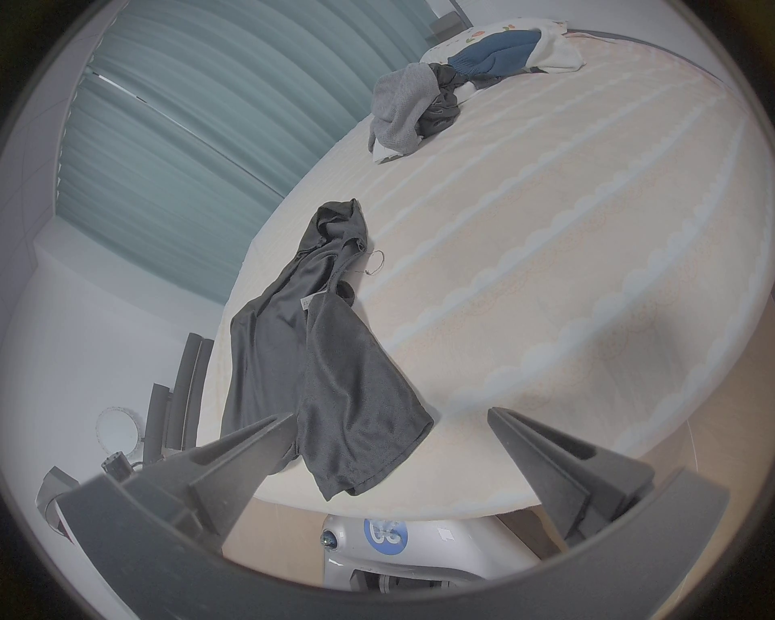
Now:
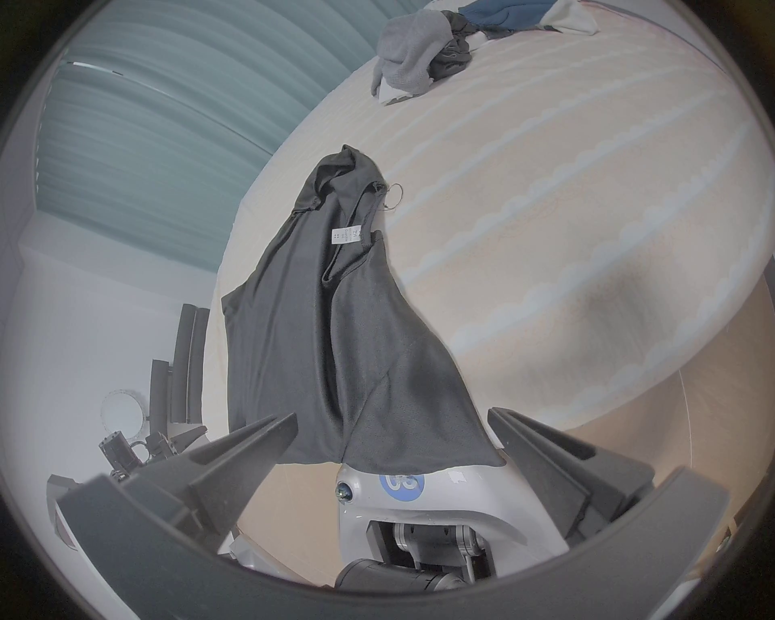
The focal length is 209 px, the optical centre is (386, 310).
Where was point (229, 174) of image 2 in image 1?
[242, 213]
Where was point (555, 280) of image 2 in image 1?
[517, 362]
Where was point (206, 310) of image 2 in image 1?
[211, 341]
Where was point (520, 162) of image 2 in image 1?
[494, 230]
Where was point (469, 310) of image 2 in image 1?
[432, 388]
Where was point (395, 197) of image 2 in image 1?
[376, 264]
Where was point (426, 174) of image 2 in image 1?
[405, 241]
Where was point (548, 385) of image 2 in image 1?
[504, 468]
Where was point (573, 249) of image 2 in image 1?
[539, 328]
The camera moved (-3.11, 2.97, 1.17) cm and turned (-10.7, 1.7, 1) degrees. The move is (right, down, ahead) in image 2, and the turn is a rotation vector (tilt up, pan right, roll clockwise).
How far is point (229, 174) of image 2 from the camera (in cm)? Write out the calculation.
Same point in image 1: (242, 213)
Lens distortion: too large to triangulate
Estimated depth ~ 118.9 cm
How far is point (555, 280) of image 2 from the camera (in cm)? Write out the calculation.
Same point in image 1: (517, 362)
Lens distortion: too large to triangulate
Estimated depth ~ 11.8 cm
